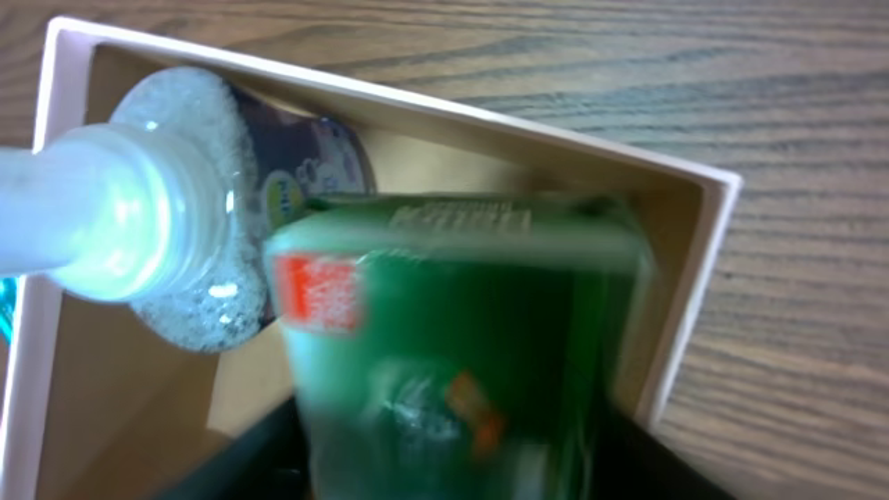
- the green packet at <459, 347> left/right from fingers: 3 millimetres to the right.
